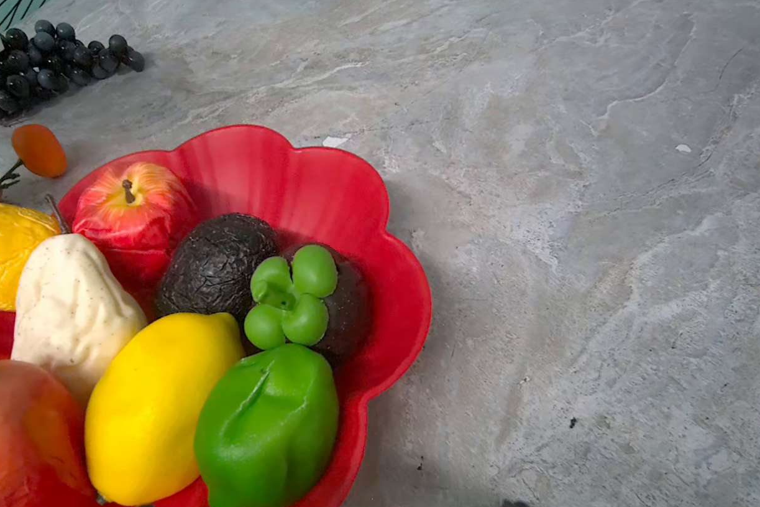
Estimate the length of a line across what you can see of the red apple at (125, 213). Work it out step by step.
True size ≈ 5.7 cm
Edges: (88, 186), (174, 248)
Size in pixels = √((174 - 88)² + (248 - 186)²) = 106 px
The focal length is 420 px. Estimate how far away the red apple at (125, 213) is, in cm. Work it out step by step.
Distance from the camera = focal length × true size / size in pixels = 420 × 5.7 / 106 = 22.6 cm
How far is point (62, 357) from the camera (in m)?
0.190
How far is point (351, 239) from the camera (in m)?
0.246
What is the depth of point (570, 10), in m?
0.405
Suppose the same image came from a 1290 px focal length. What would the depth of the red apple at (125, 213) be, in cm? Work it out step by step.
Distance from the camera = focal length × true size / size in pixels = 1290 × 5.7 / 106 = 69.4 cm
